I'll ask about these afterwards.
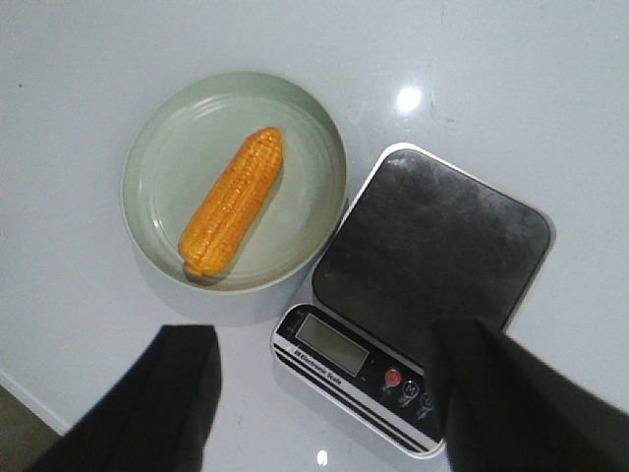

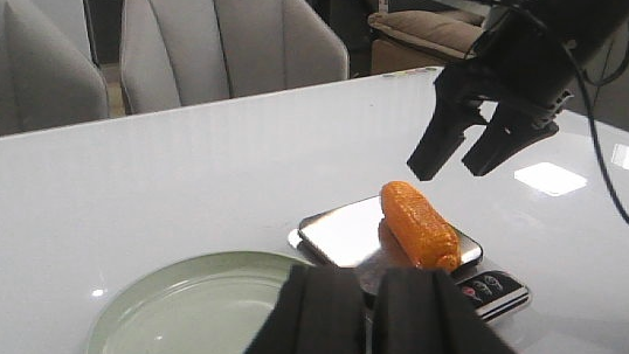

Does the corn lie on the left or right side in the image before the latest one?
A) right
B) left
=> B
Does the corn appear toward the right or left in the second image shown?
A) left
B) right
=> B
